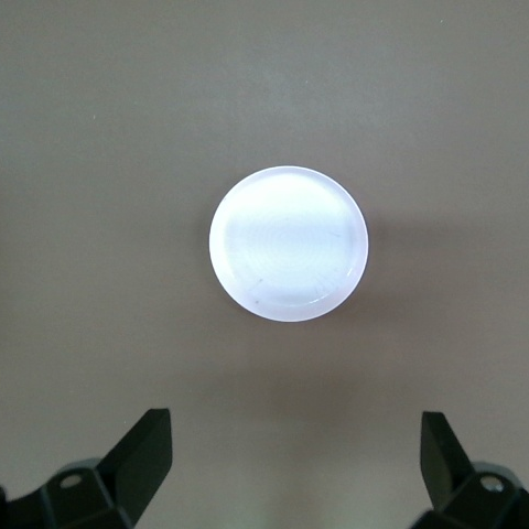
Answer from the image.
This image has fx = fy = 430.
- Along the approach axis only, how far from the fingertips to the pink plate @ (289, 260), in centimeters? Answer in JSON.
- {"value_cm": 36.1}
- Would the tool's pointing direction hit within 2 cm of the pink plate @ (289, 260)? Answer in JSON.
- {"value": false}
